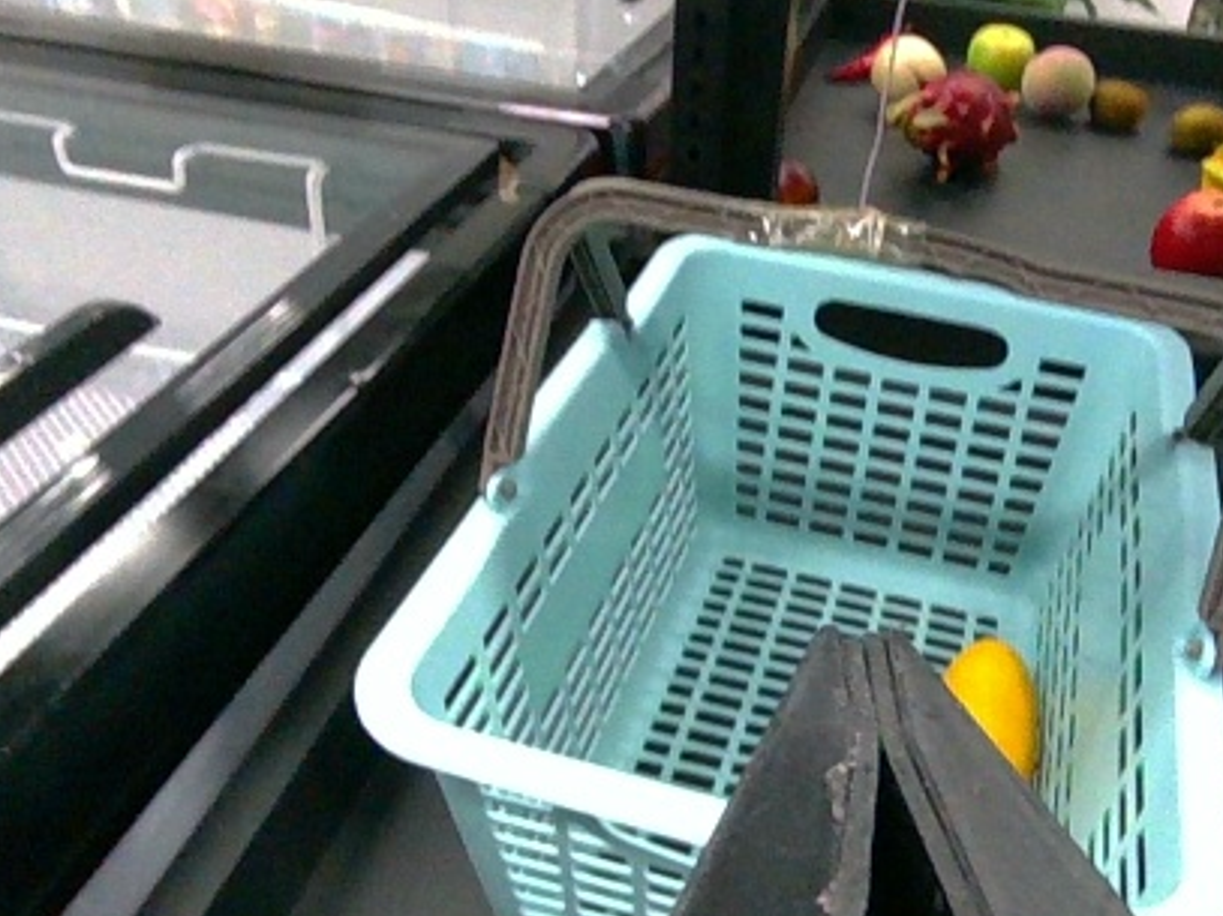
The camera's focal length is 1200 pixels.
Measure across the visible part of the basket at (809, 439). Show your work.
Physical size ≈ 28.7 cm
Edge pixels: (431, 566), (1217, 648)
Size in pixels = sqrt((1217 - 431)^2 + (648 - 566)^2) = 790 px
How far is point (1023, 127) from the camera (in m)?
1.422
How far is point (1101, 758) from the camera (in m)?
0.486
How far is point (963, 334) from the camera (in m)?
0.660
